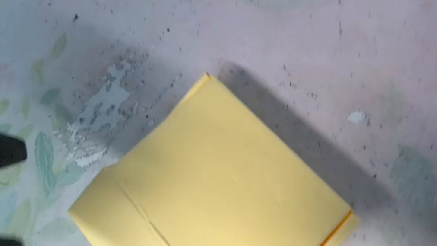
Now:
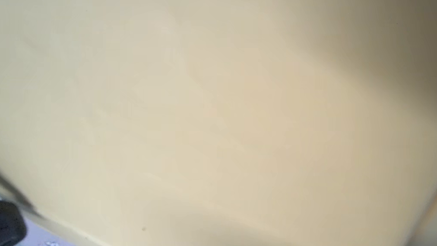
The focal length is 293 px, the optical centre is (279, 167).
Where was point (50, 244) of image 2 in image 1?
out of view
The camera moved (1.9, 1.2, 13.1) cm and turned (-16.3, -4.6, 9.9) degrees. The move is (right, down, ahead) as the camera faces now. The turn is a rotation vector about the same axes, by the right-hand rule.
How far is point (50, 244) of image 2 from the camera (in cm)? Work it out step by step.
Match in image 1: out of view, so can't triangulate
Depth by eye: about 17.3 cm
